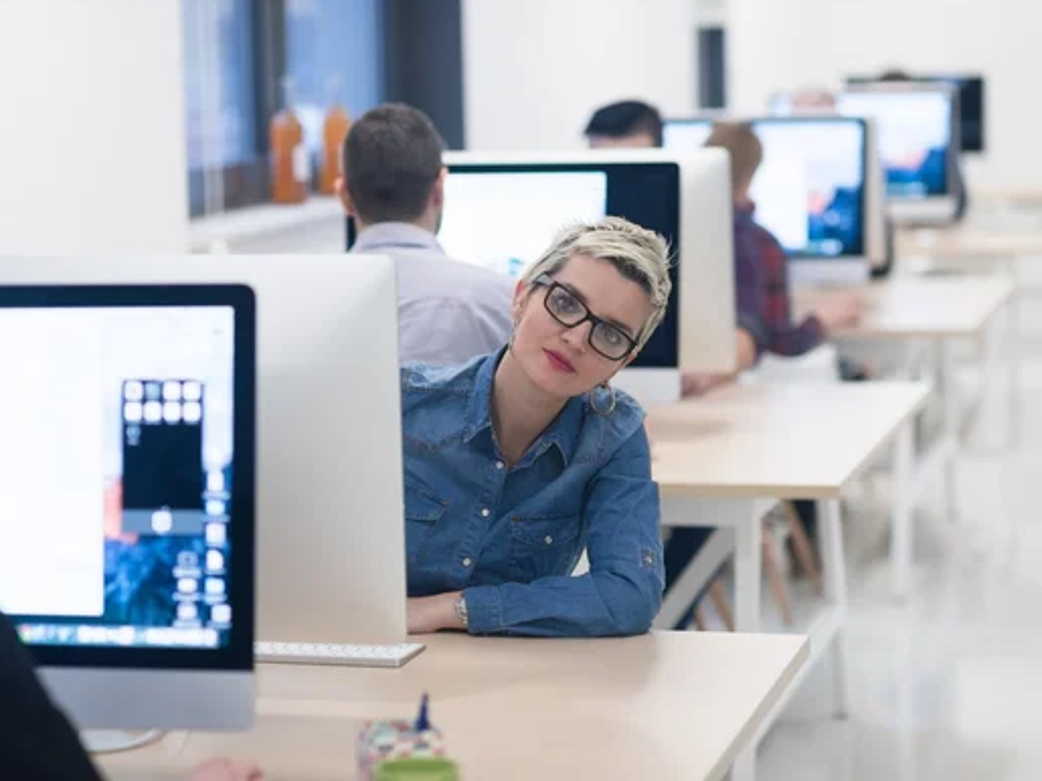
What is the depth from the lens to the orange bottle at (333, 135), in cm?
618.0
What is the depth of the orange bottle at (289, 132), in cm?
592.6
